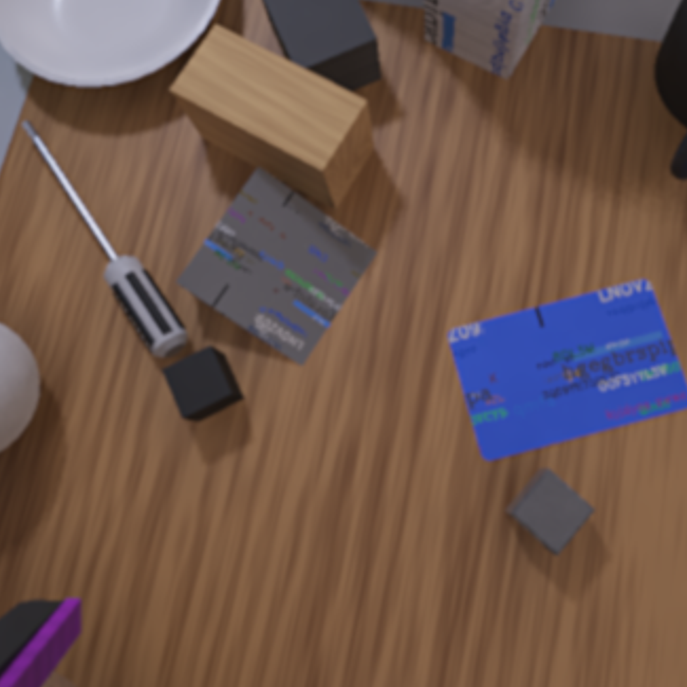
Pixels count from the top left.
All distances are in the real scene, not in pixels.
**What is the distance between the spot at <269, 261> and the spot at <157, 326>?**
0.051 m

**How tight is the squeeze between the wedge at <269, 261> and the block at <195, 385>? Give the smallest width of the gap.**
0.013 m

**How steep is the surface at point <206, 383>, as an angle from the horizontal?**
0 degrees

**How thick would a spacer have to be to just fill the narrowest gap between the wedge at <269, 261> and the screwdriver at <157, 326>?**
0.009 m

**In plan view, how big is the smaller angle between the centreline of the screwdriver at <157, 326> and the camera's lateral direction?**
55 degrees

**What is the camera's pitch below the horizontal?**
78 degrees

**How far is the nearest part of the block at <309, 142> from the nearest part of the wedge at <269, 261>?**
0.006 m

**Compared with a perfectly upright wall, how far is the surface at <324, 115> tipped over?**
90 degrees

